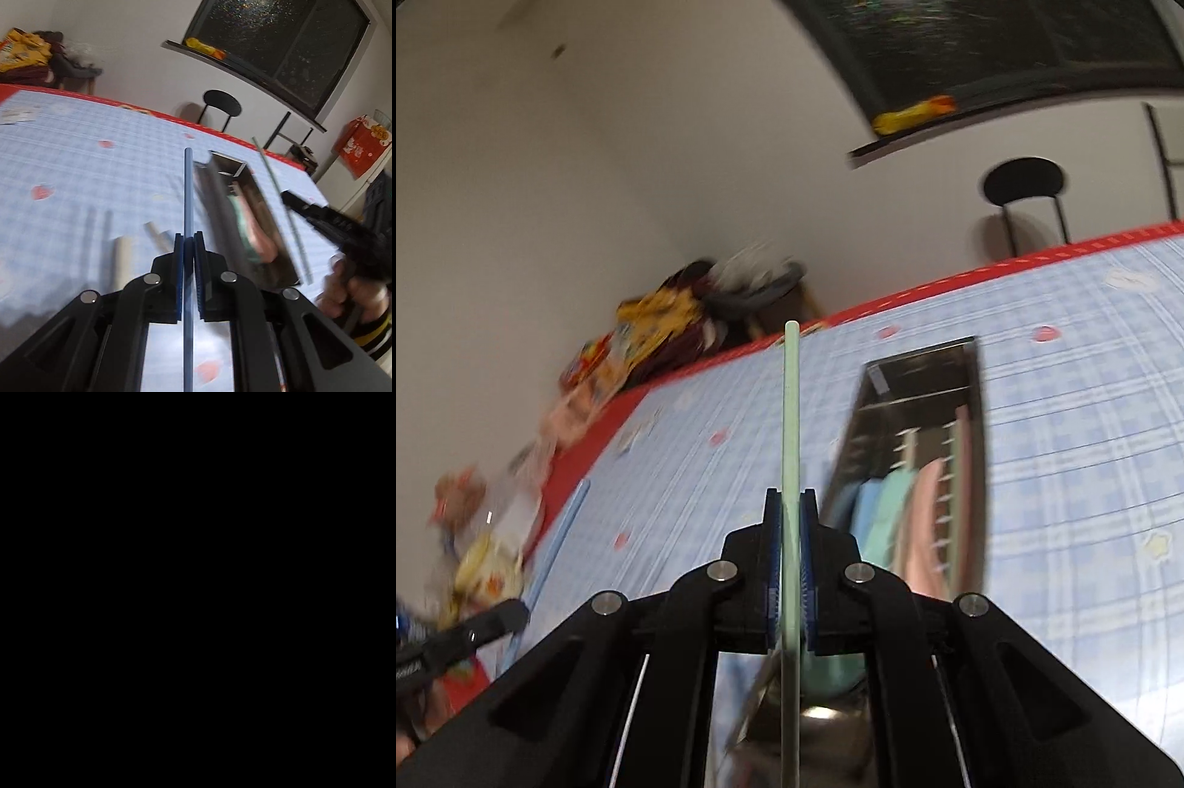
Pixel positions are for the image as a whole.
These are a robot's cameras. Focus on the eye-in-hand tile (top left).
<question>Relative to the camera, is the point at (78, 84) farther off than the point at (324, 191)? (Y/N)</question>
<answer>N</answer>
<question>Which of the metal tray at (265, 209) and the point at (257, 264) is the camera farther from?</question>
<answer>the metal tray at (265, 209)</answer>
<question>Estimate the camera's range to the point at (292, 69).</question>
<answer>124.8 cm</answer>
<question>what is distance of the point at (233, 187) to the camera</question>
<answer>41.5 cm</answer>
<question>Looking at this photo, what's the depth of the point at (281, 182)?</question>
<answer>55.6 cm</answer>
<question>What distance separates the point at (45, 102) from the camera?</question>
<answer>34.2 cm</answer>
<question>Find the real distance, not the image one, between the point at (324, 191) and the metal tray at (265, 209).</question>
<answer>183.8 cm</answer>
